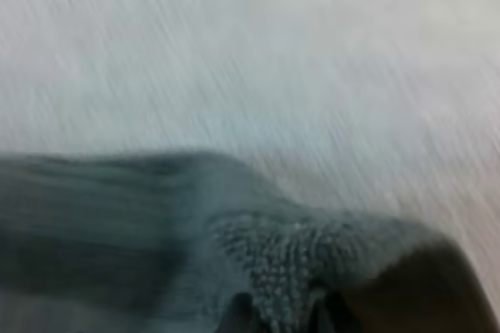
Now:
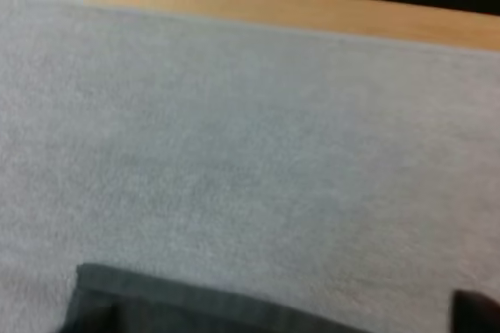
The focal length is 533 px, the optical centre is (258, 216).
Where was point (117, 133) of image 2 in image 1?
out of view
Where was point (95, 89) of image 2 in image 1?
out of view
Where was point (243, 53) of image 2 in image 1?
out of view
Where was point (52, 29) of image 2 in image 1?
out of view
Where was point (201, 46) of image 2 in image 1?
out of view
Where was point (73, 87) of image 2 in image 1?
out of view
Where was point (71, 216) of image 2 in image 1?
out of view
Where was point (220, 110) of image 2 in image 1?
out of view
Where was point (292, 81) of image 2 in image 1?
out of view
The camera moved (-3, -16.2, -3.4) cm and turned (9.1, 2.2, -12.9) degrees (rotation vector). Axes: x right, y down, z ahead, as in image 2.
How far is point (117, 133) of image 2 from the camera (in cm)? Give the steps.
Match in image 1: out of view, so can't triangulate
Estimated depth ≈ 41.9 cm
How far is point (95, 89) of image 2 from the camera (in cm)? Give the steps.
Match in image 1: out of view, so can't triangulate
Estimated depth ≈ 43.9 cm
